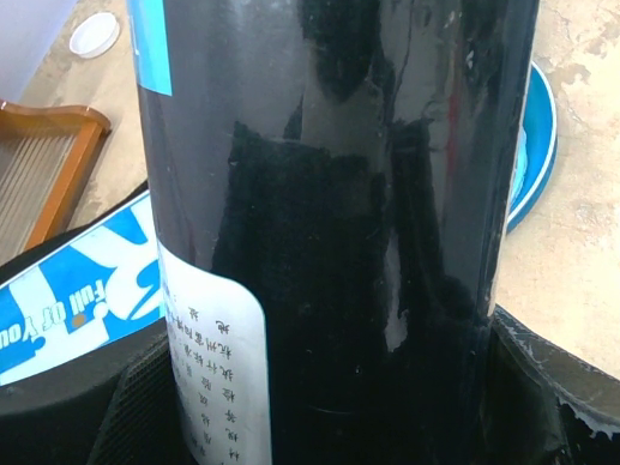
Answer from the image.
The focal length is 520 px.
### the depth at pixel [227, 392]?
3.5 inches

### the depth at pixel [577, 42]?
15.4 inches

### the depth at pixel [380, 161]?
2.7 inches

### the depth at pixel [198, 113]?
2.8 inches

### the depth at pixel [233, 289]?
3.1 inches

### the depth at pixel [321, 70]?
2.5 inches

